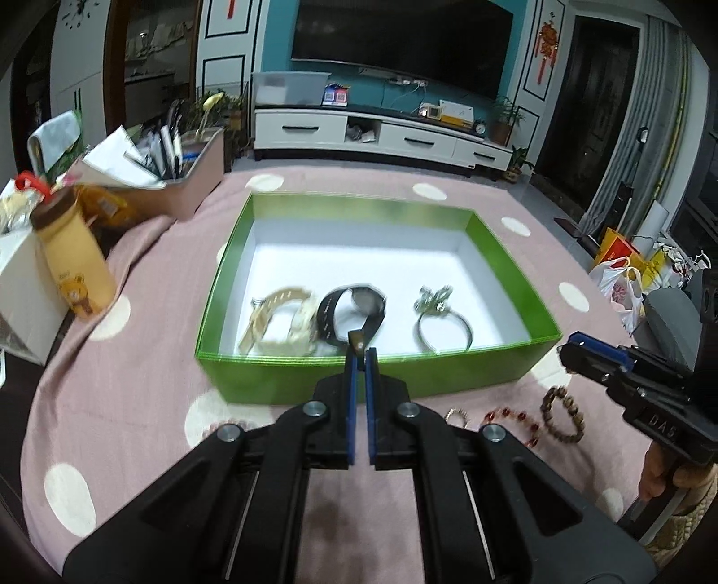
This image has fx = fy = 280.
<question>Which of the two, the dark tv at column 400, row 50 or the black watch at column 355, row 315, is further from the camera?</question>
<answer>The dark tv</answer>
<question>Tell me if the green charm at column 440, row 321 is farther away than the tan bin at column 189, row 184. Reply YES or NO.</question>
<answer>NO</answer>
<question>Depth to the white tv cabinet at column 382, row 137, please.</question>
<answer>Approximately 1677 millimeters</answer>
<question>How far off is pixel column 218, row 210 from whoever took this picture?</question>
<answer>Approximately 372 millimeters</answer>
